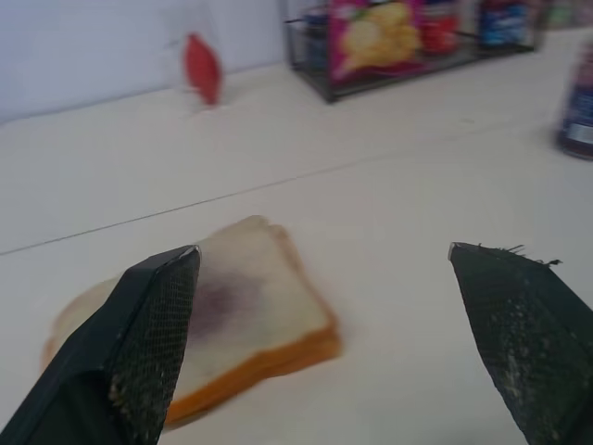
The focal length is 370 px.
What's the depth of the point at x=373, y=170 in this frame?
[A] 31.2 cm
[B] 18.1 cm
A
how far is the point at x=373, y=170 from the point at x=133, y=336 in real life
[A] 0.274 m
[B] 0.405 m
A
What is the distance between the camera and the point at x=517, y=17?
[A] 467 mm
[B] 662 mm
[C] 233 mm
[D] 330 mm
A
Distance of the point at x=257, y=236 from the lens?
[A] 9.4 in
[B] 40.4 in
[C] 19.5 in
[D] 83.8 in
A
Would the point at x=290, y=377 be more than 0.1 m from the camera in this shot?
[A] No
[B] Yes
B
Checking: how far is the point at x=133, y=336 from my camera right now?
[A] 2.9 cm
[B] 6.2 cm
B
